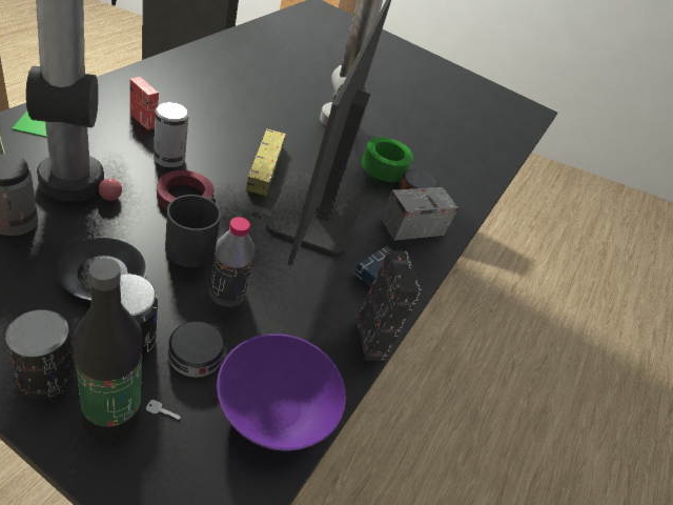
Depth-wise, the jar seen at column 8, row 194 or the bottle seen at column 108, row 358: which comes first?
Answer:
the bottle
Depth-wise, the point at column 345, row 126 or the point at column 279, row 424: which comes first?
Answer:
the point at column 279, row 424
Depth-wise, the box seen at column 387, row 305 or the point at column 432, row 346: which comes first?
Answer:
the box seen at column 387, row 305
